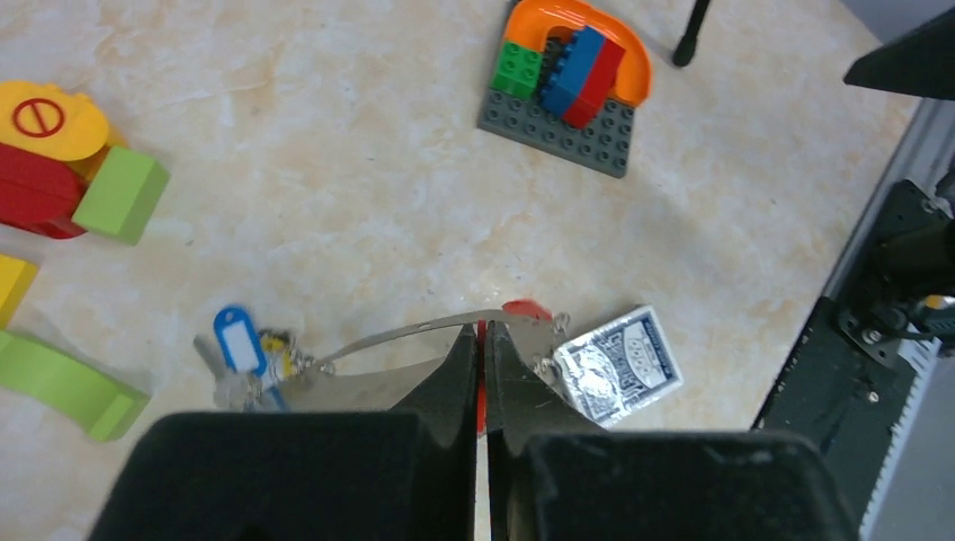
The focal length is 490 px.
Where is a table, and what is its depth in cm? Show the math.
Position in the image: (338, 169)
Edge pixels: (41, 270), (829, 270)
Apparent span = 829 − 41 = 788 px
Physical span ≈ 60.1 cm
Depth = focal length × physical span ÷ apparent span = 490 × 60.1 ÷ 788 = 37.4 cm
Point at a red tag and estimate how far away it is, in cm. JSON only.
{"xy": [525, 310], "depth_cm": 35.5}
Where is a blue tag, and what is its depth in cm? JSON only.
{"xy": [232, 338], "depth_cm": 29.4}
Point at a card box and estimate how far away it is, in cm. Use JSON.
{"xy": [619, 362], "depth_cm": 34.6}
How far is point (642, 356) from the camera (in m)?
0.352
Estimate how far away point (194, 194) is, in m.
0.311
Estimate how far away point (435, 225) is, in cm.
35.1
